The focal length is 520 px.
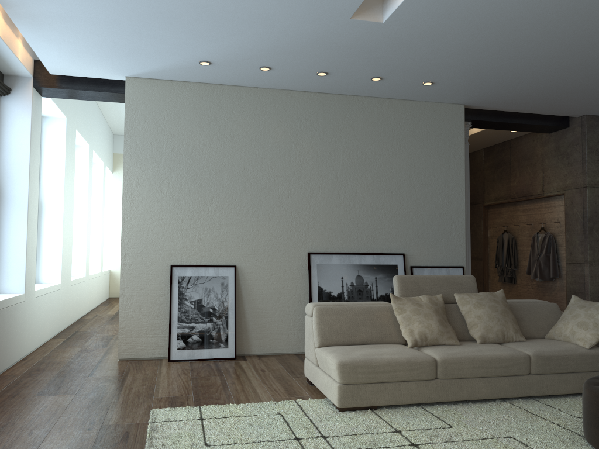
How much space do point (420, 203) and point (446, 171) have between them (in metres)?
0.53

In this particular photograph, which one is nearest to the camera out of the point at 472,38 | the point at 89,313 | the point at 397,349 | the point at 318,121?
the point at 397,349

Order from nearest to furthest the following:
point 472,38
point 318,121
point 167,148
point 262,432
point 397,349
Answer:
1. point 262,432
2. point 397,349
3. point 472,38
4. point 167,148
5. point 318,121

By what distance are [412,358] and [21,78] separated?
193 inches

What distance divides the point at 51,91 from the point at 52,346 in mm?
2936

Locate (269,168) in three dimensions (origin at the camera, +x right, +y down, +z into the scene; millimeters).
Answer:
(-333, -637, 5851)

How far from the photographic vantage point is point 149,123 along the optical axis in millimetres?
5572

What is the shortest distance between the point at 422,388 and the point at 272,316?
2.33 m

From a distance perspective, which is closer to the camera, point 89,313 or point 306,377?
point 306,377

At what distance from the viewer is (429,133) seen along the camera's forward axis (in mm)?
6331

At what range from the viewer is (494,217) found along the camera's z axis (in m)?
8.96

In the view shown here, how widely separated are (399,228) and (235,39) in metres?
2.92

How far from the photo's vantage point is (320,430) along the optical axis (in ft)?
10.7

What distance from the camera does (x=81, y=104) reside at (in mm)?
8390

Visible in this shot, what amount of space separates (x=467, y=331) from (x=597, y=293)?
3.36 m

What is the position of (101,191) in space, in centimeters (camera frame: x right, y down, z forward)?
(-420, -70, 1100)

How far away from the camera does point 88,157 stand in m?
9.24

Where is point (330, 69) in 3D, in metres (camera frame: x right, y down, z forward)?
(0.32, -1.58, 5.28)

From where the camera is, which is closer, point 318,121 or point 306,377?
point 306,377

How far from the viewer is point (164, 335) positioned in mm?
5498

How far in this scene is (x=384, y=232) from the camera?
6.13 metres

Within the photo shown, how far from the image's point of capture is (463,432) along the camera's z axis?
3236mm

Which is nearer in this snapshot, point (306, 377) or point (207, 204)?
point (306, 377)
